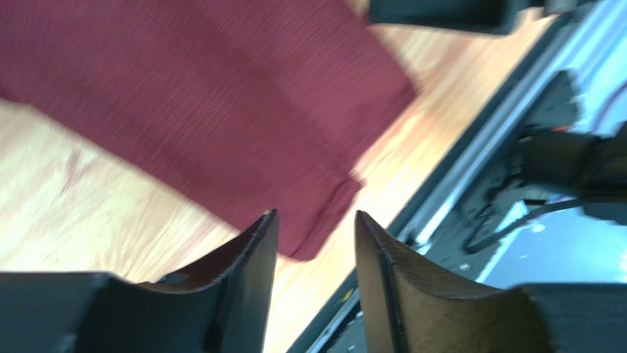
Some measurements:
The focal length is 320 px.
Input: How far are the gripper fingertips from the napkin at <205, 110>, in cm?
Output: roughly 9.7 cm
